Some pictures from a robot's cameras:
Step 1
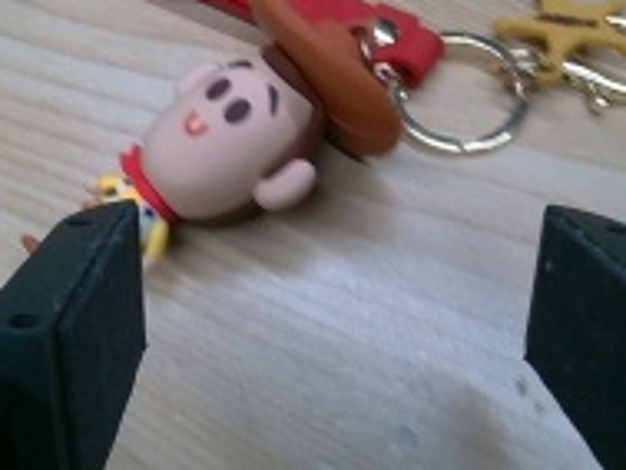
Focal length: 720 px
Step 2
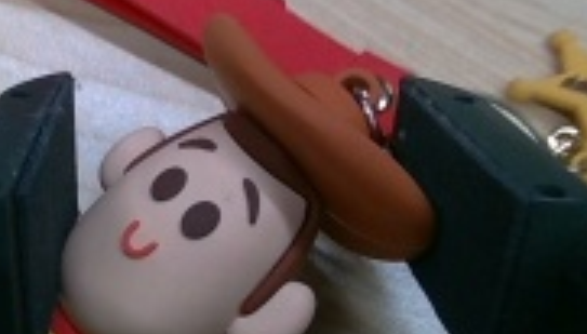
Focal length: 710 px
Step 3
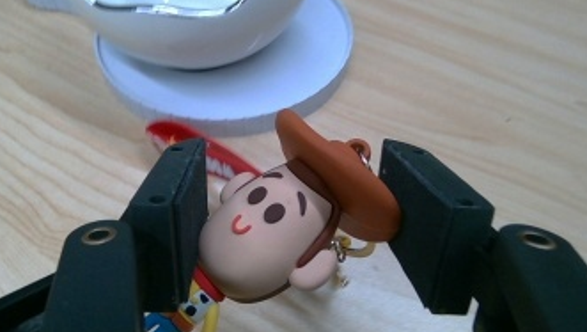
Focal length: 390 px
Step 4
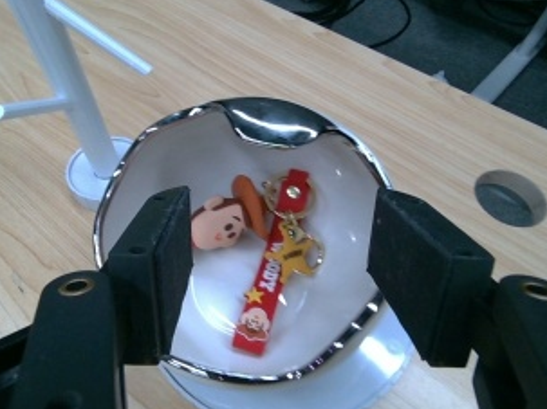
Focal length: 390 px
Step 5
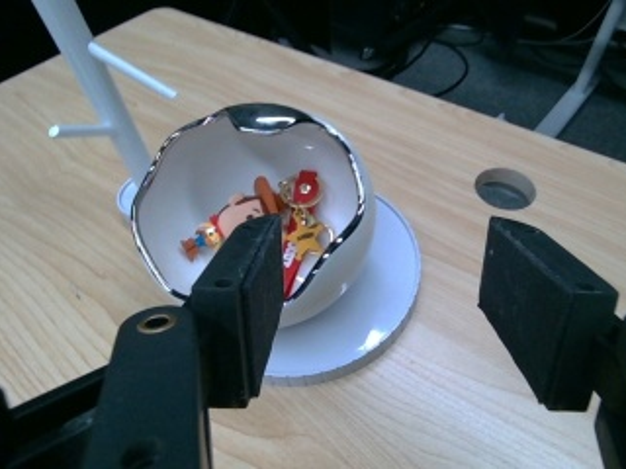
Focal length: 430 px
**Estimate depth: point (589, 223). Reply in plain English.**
I'd say 312 millimeters.

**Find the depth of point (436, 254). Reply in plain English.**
About 309 millimeters from the camera.

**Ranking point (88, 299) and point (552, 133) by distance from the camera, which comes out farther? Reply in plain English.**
Farther: point (552, 133)

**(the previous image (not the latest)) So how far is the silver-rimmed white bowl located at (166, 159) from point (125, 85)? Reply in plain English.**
Around 187 millimeters.

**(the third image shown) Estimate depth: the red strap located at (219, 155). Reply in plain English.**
Depth: 203 millimeters.

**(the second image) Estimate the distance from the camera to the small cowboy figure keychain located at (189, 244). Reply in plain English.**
About 74 millimeters.

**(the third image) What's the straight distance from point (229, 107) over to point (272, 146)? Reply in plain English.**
About 32 millimeters.

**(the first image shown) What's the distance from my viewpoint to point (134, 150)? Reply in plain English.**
Point (134, 150) sits about 137 millimeters away.

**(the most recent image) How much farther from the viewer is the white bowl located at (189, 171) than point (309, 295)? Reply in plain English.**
Roughly 57 millimeters.

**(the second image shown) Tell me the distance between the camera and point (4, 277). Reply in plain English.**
69 millimeters, roughly.

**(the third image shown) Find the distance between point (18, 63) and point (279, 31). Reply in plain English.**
Roughly 175 millimeters.

